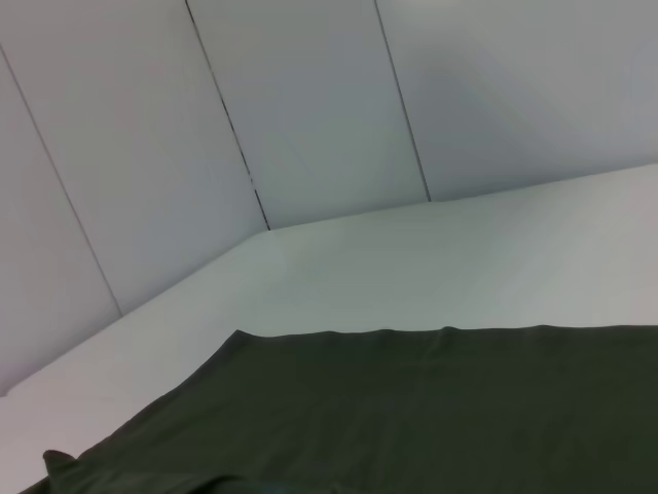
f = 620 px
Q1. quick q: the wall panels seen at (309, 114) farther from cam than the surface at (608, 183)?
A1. yes

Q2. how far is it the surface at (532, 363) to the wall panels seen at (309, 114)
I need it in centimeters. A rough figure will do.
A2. approx. 75 centimeters

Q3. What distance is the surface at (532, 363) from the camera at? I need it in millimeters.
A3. approx. 478 millimeters

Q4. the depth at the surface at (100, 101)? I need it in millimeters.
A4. approx. 1010 millimeters

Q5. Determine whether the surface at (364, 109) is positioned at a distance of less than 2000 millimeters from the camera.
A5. yes

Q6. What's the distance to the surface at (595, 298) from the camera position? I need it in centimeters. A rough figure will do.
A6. approx. 55 centimeters

